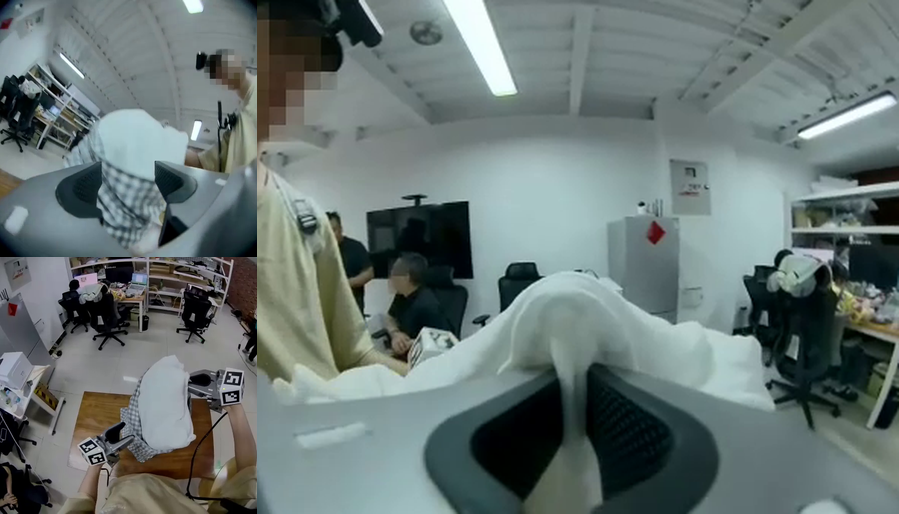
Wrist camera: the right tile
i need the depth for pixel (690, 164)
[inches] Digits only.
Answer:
82.5
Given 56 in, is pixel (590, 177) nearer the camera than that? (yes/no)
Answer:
No
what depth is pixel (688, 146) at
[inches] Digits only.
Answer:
82.7
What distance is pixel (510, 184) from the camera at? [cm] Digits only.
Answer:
203.7
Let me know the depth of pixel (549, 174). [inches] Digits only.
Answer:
81.0
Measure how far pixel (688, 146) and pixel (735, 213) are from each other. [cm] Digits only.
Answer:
87.7
